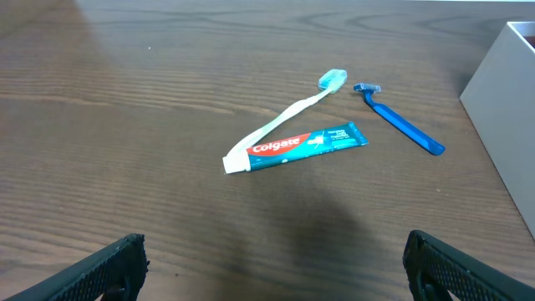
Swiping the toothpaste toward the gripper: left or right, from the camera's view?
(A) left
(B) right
A
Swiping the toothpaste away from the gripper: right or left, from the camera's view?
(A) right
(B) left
A
